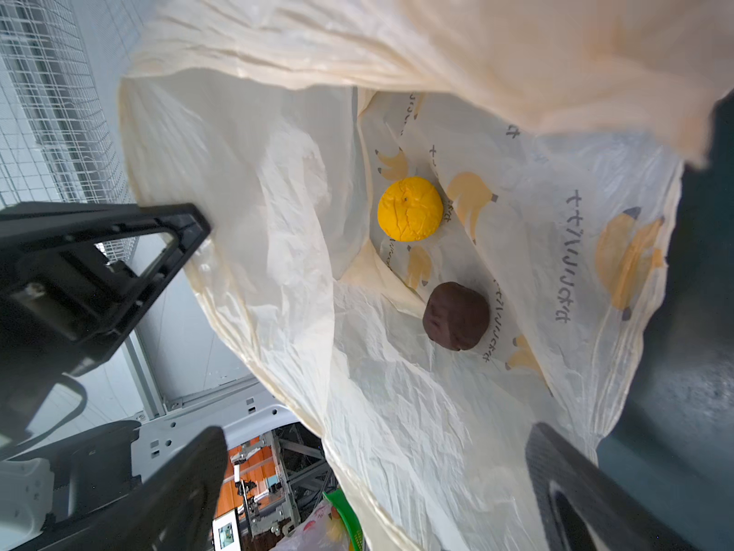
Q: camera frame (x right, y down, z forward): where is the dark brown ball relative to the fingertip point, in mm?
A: (79, -8, 192)
